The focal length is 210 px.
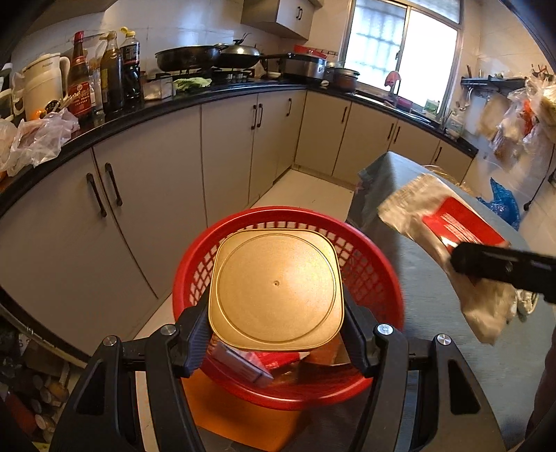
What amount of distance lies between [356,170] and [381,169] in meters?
1.22

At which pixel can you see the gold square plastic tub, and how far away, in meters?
(276, 290), 0.095 meters

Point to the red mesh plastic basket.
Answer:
(368,257)

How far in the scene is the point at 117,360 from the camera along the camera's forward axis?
0.05m

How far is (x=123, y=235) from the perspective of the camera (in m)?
0.51

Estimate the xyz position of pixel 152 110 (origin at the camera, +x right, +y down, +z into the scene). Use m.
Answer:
(-0.324, -0.314, 0.424)

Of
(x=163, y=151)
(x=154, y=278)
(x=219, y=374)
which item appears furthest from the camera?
(x=154, y=278)

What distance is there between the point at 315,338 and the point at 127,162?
1.900ft

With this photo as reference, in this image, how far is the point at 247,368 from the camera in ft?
0.42

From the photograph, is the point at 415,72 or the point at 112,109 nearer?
the point at 112,109

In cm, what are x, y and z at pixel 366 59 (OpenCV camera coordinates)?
(90.5, -171.7, 148.5)

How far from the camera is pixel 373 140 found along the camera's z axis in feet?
4.60

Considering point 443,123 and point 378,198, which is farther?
point 443,123

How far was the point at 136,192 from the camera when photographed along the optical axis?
504 mm

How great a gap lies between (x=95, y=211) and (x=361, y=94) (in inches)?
83.63

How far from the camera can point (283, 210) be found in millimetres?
244

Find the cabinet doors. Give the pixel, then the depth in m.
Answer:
(222,153), 0.832 m

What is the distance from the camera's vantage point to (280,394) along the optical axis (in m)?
0.11

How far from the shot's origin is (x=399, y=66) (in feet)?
4.36

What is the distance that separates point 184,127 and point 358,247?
2.024 ft
